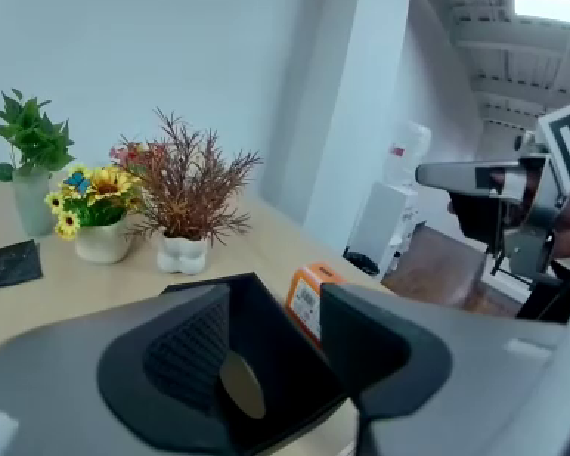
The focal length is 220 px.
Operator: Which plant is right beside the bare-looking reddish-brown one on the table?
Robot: The yellow flowers in a white pot
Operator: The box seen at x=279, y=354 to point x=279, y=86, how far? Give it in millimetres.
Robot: Around 1156 mm
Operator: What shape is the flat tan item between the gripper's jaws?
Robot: It looks like a flat oval or rounded disc.
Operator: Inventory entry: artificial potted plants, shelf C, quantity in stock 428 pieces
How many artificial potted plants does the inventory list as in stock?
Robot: 428 pieces
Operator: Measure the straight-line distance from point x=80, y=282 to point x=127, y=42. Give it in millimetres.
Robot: Around 801 mm
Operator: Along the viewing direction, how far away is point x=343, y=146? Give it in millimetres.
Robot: Around 1139 mm
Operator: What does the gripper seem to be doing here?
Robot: Handling a flat item at a dark box
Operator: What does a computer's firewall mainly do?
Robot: Filters network traffic
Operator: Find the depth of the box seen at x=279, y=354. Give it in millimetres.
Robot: Around 278 mm
